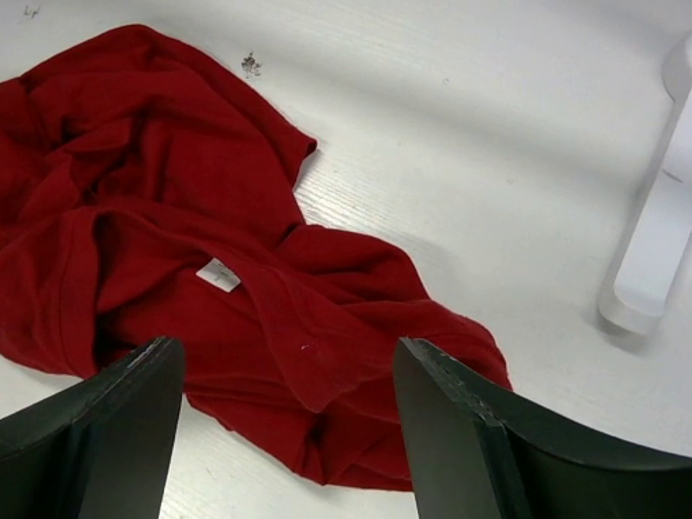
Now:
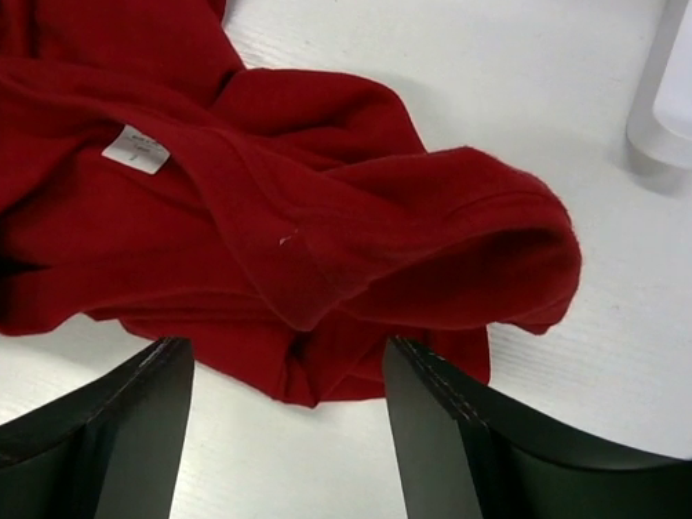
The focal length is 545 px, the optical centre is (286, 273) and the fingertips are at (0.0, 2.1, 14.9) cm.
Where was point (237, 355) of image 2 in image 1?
[269, 432]
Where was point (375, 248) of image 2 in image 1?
[362, 359]
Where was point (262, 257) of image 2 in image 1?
[289, 356]
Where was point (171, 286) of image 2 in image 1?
[228, 372]
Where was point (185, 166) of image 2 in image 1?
[248, 290]
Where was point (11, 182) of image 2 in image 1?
[131, 286]
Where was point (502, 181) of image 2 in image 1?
[447, 326]
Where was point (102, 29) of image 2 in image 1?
[208, 185]
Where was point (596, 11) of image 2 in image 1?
[577, 205]
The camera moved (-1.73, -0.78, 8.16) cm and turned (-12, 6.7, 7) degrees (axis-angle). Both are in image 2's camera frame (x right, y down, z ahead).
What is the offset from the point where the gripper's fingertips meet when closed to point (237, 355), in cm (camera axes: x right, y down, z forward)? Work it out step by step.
In image 1: (269, 432)
Lens distortion: small
With the camera's turn undone = (269, 432) rotated by (12, -6.7, -7) degrees = (219, 319)
Shift in y = 319 - 355 = -36 px
Pixels from centre = 319 - 273 = 46 px
Depth = (focal length * move down - pixels from centre * move ahead) / shift = (545 * (-0.78) - 46 * 8.16) / (-36) = (-425.1 - 375.36) / (-36) = -800.46 / (-36) = 22.2 cm
Right of the camera = (x - centre x) * depth / focal length = (237 - 286) * 22.2 / 545 = -2.0 cm
Down from the camera = (y - centre y) * depth / focal length = (355 - 273) * 22.2 / 545 = 3.3 cm
Offset = (right, down, depth) - fingertips = (-2.0, 3.3, 22.2) - (0.0, 2.1, 14.9) = (-2.0, 1.2, 7.3) cm
Would closing now pinch that exact spot? no
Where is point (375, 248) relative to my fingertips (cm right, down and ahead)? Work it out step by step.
In image 1: (362, 359)
Lens distortion: small
With the camera's turn undone = (362, 359) rotated by (12, -6.7, -7) degrees = (300, 238)
Shift in x = 300 - 375 = -75 px
Pixels from centre = 300 - 286 = 14 px
Depth = (focal length * move right - pixels from centre * move ahead) / shift = (545 * (-1.73) - 14 * 8.16) / (-75) = (-942.85 - 114.24) / (-75) = -1057.09 / (-75) = 14.1 cm
Right of the camera = (x - centre x) * depth / focal length = (375 - 286) * 14.1 / 545 = 2.3 cm
Down from the camera = (y - centre y) * depth / focal length = (248 - 273) * 14.1 / 545 = -0.6 cm
Offset = (right, down, depth) - fingertips = (2.3, -0.6, 14.1) - (0.0, 2.1, 14.9) = (2.3, -2.7, -0.8) cm
Would closing now pinch that exact spot? no
